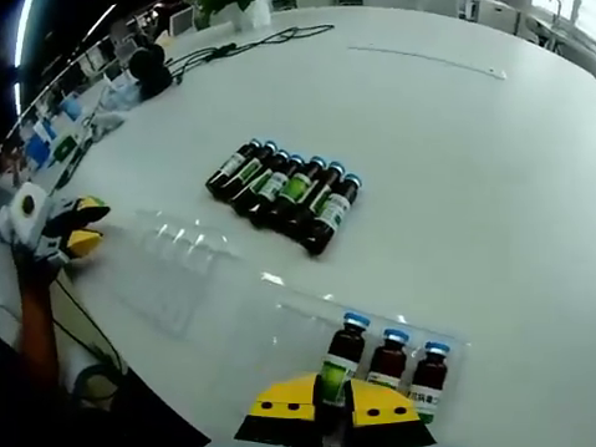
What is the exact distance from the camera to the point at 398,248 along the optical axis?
0.174 metres

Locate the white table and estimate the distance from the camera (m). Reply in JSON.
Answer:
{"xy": [492, 169], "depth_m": 0.196}

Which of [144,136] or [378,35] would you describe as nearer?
[144,136]

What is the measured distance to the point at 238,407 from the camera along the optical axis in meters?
0.138

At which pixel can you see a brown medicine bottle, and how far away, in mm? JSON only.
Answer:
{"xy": [341, 360], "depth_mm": 116}

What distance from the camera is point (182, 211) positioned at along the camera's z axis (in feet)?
0.820

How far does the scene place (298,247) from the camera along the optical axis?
7.65 inches

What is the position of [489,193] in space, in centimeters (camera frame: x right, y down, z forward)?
(16.3, -3.1, 18.2)

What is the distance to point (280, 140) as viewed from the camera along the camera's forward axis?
0.275 metres

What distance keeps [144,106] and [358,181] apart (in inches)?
22.62

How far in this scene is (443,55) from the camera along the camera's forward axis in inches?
14.37

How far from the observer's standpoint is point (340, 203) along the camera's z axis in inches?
7.35

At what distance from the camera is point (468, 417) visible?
9.9 centimetres

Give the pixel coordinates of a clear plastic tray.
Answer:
(295,320)

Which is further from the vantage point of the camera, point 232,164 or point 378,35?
point 378,35

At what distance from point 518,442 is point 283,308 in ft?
0.624

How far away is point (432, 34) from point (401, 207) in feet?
1.878

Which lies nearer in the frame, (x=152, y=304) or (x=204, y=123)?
(x=152, y=304)

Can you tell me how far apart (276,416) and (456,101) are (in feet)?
1.191

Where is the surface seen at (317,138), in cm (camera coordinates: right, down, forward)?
(1.8, -8.8, 26.3)
